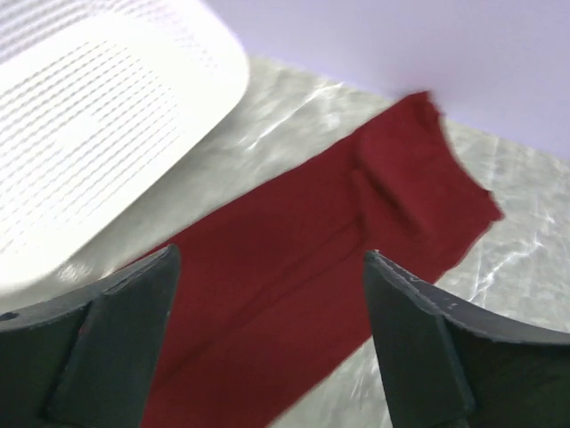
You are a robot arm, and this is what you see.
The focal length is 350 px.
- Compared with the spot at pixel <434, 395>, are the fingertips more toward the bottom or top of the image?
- Top
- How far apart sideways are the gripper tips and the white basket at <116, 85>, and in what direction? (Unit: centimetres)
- Left 20.7 cm
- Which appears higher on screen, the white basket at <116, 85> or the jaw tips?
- The white basket at <116, 85>
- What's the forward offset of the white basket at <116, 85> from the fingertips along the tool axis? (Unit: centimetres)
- 31.6 cm
